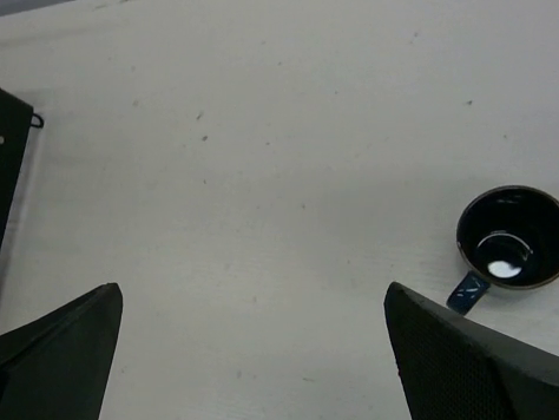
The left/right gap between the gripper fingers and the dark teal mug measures 194 millimetres to the right.
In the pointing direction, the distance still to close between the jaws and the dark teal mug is 127 millimetres.
